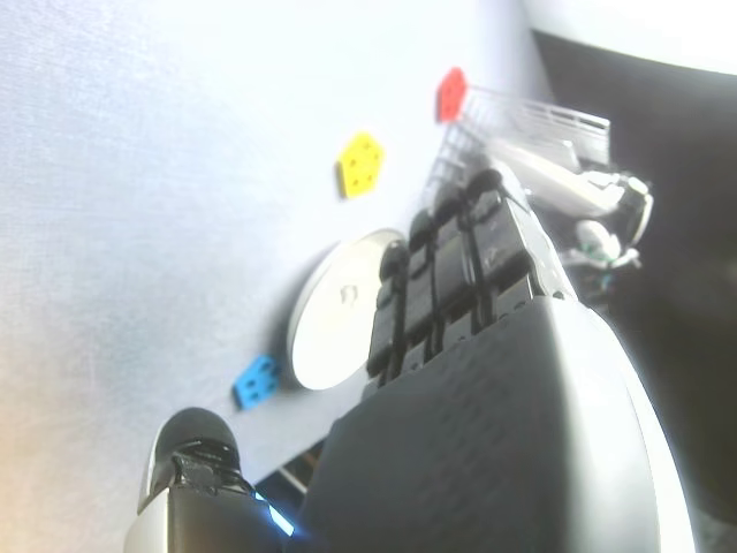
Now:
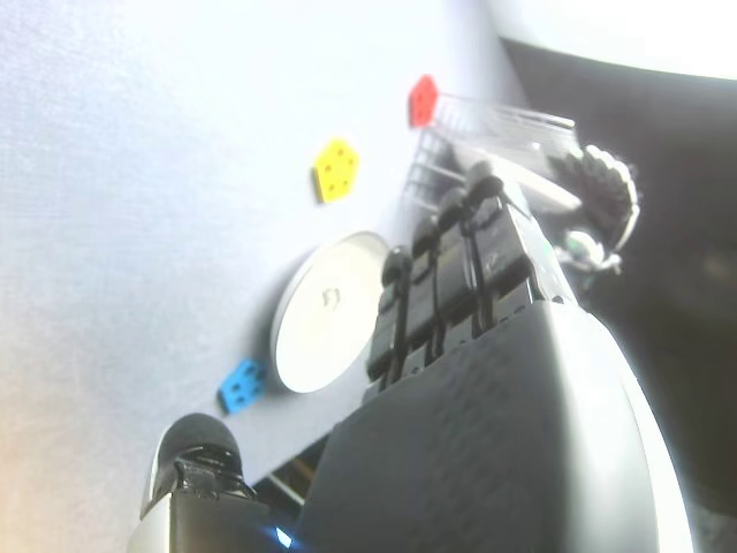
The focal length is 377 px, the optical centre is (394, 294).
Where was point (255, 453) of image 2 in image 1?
[266, 448]
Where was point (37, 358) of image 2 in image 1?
[53, 353]
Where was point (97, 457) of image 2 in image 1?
[110, 452]
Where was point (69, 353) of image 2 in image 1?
[86, 347]
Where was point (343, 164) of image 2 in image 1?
[369, 158]
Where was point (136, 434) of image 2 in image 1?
[150, 429]
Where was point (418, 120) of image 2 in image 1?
[445, 114]
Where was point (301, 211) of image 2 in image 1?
[323, 207]
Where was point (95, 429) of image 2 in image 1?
[109, 423]
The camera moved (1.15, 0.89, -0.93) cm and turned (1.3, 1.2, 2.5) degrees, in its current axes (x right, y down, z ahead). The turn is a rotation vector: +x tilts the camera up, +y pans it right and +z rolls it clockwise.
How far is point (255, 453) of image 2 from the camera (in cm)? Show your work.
Match in image 1: (266, 448)
Lens distortion: small
With the camera's turn undone = (266, 448) rotated by (-1.3, -1.2, -2.5) degrees = (263, 465)
Parallax in y = 465 - 453 = 12 px
Pixels from centre = 465 - 294 = 171 px
Depth = (focal length * move down - pixels from centre * move ahead) / parallax = (377 * 0.89 - 171 * (-0.93)) / 12 = (335.53 - (-159.03)) / 12 = 494.56 / 12 = 41.2 cm
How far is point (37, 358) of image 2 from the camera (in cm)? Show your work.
Match in image 1: (53, 353)
Lens distortion: small
With the camera's turn undone = (53, 353) rotated by (-1.3, -1.2, -2.5) degrees = (40, 378)
Parallax in y = 378 - 358 = 20 px
Pixels from centre = 378 - 294 = 84 px
Depth = (focal length * move down - pixels from centre * move ahead) / parallax = (377 * 0.89 - 84 * (-0.93)) / 20 = (335.53 - (-78.12)) / 20 = 413.65 / 20 = 20.7 cm
